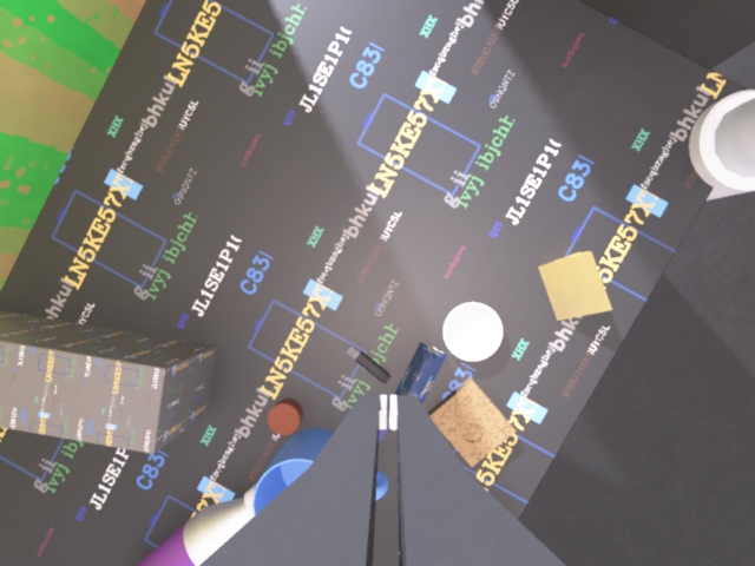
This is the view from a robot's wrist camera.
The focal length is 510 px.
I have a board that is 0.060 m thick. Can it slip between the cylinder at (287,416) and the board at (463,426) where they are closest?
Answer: Yes.
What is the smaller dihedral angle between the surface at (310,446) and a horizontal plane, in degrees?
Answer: 89 degrees.
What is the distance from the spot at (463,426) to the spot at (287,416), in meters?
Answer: 0.168 m.
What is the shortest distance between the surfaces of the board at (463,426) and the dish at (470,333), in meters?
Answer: 0.018 m.
